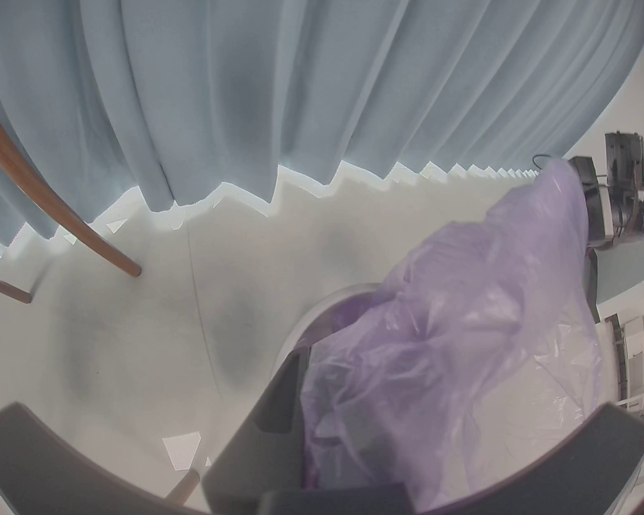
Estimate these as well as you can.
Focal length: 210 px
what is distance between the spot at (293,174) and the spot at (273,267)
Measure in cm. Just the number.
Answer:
27.9
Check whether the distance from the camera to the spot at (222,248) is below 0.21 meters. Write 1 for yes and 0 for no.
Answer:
0
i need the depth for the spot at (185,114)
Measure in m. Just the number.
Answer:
0.253
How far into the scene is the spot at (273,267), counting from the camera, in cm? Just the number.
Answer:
45.8
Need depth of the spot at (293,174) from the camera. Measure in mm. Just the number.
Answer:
570
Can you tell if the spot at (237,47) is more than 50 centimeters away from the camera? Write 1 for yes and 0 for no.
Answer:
0
